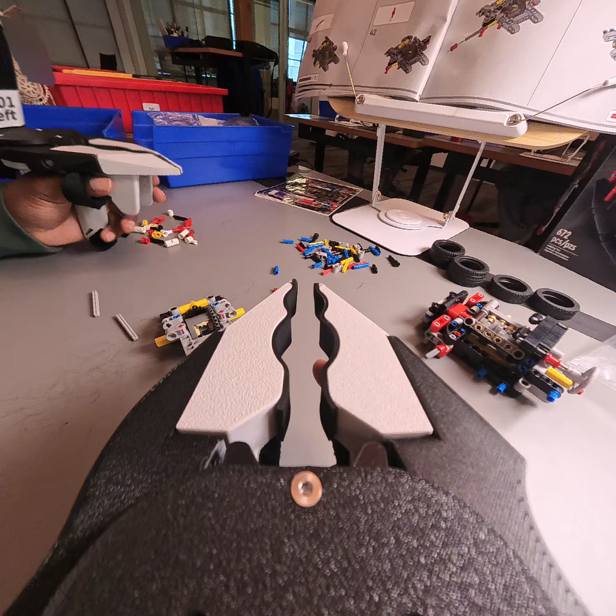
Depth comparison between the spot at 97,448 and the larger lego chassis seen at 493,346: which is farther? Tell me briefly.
Looks like the larger lego chassis seen at 493,346.
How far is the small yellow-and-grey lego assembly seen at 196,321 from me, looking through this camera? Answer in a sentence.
It's 8.3 in away.
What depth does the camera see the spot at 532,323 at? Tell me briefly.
About 8.3 in.
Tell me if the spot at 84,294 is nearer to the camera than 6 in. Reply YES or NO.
NO
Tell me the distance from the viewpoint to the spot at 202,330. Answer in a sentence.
The spot at 202,330 sits about 8.5 in away.
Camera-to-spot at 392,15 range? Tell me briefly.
Depth: 13.0 in.
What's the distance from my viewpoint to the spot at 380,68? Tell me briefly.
13.5 in, roughly.
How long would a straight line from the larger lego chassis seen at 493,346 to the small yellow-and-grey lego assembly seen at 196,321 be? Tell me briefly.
Estimated: 9.7 in.
